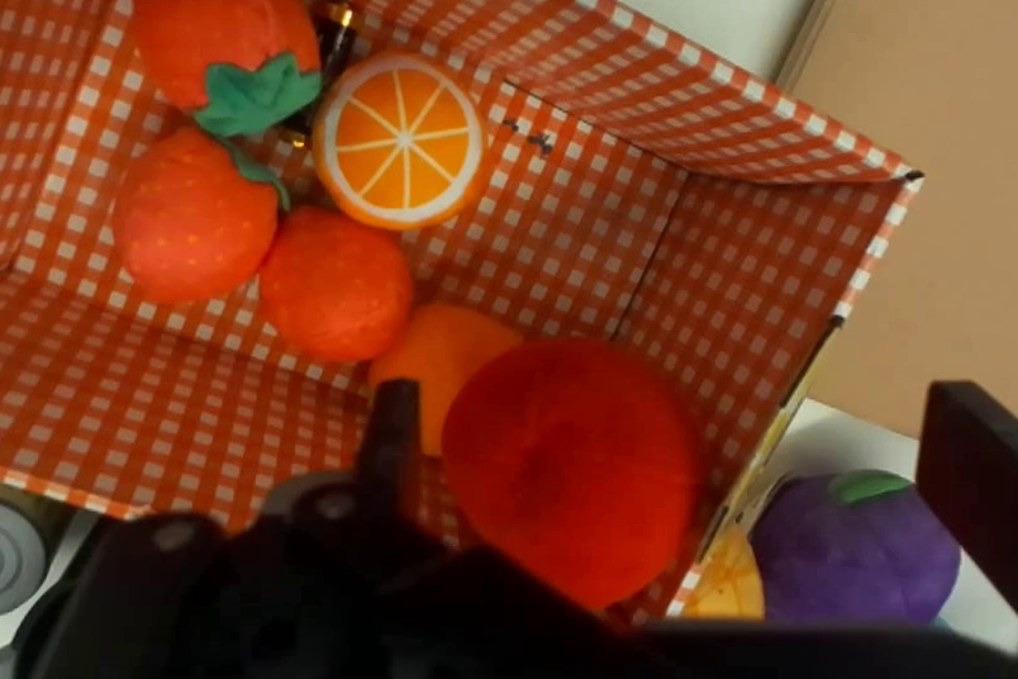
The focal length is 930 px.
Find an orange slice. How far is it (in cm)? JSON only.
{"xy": [396, 143], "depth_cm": 28.4}
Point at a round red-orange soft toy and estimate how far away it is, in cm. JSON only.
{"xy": [570, 435], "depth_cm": 25.1}
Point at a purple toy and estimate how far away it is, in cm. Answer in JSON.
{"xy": [857, 555], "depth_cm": 34.8}
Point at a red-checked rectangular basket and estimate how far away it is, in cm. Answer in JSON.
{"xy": [678, 238], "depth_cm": 34.1}
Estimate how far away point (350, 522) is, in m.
0.111
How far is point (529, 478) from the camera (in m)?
0.253
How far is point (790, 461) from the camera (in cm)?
39.2
